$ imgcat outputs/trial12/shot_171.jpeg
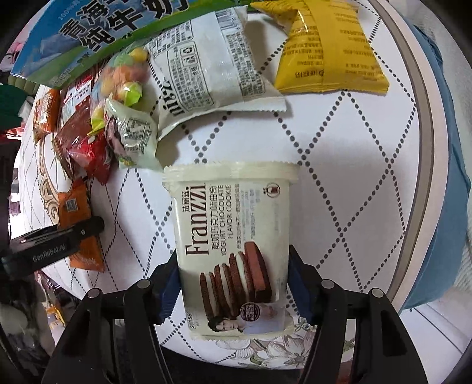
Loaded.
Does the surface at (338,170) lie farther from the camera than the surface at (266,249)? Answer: yes
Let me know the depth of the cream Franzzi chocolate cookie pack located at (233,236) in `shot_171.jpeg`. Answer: ~8.1 cm
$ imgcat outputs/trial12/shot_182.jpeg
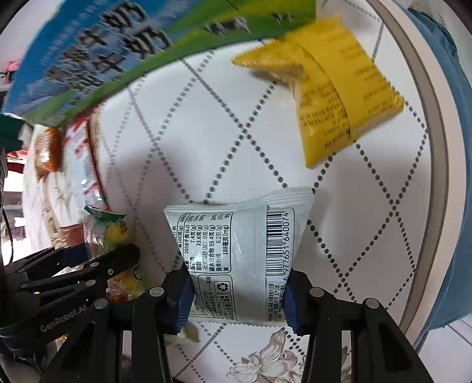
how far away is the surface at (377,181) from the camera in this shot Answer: ~8.5 cm
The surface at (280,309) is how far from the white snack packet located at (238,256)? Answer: ~3.7 cm
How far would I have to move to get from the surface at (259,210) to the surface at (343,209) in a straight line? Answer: ~4.4 cm
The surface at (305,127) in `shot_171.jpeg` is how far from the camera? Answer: ~13.4 cm
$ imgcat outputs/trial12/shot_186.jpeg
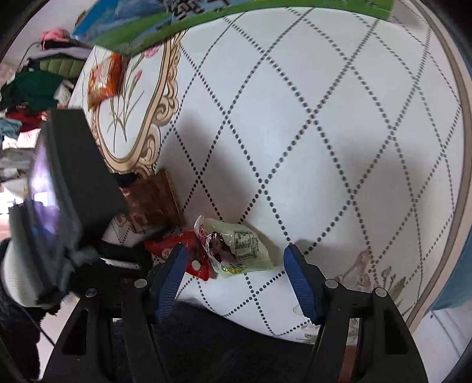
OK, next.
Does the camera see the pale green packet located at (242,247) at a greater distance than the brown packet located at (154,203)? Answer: no
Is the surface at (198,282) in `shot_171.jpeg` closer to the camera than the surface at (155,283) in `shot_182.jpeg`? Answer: yes
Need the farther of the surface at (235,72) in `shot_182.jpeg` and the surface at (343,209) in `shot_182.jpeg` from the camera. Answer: the surface at (235,72) in `shot_182.jpeg`
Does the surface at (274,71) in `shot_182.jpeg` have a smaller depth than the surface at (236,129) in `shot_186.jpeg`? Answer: yes
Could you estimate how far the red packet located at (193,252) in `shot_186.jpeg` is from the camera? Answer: ~14.6 cm
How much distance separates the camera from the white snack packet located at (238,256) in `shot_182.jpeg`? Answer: ~8.8 cm
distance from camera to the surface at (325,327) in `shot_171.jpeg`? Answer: ~4.4 cm
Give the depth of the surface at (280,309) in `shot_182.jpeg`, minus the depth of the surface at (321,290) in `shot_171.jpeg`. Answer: 2.2 cm
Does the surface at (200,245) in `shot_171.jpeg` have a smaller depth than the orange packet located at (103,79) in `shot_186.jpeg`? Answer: yes
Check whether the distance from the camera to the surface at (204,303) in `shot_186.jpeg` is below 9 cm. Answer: no
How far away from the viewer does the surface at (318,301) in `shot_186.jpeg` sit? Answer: ~6.0 cm
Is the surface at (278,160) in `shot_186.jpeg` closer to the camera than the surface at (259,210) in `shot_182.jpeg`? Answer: no
